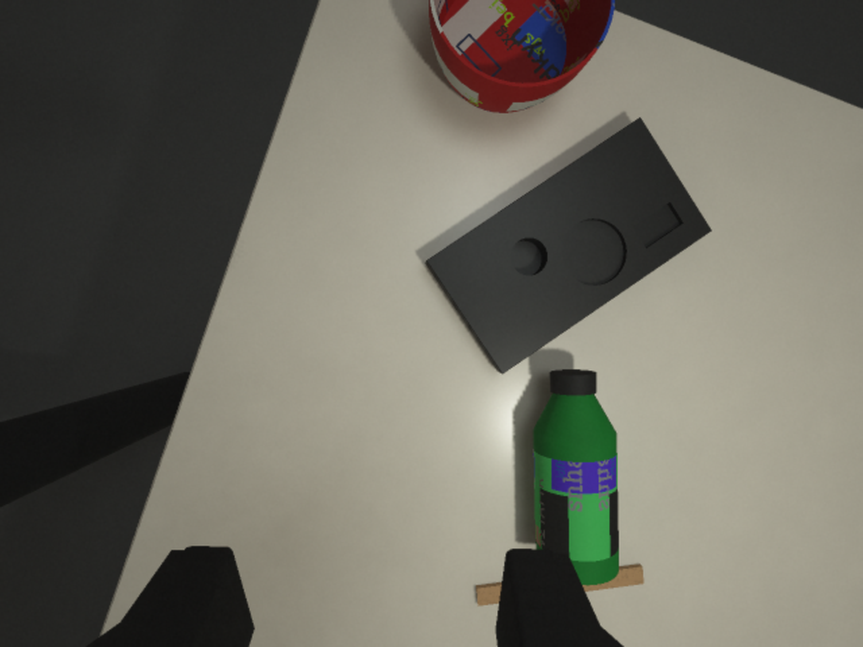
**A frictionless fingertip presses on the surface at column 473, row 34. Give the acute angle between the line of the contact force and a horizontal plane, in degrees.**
90

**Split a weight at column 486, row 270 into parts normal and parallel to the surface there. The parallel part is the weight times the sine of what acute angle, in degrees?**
0

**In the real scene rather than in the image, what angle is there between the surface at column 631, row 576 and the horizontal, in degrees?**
1

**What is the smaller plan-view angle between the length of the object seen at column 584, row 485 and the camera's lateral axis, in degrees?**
88

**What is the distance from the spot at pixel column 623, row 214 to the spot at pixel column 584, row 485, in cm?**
18.1

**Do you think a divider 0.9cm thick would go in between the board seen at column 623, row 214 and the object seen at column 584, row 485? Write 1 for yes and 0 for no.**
1

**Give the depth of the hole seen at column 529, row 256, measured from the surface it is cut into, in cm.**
1.5

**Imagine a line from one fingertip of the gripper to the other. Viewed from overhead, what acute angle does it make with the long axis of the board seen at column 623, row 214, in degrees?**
35

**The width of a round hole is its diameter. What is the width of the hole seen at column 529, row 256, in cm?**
2.6

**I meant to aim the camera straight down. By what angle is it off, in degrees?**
3

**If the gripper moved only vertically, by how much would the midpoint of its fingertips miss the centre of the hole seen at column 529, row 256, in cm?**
12.9

